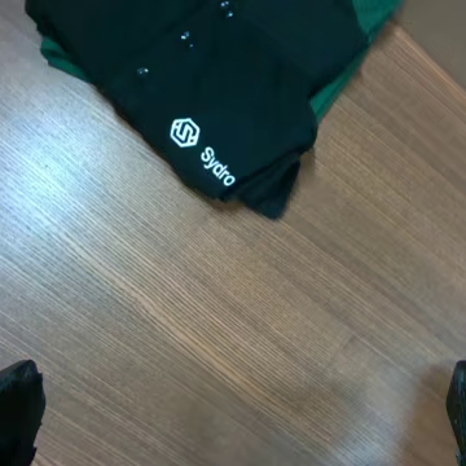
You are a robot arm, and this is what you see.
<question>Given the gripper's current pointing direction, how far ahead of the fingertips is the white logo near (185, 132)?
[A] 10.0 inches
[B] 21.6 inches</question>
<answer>[A]</answer>
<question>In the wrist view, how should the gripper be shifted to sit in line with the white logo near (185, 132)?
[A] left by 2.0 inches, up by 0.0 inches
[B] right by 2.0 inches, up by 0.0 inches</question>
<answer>[A]</answer>
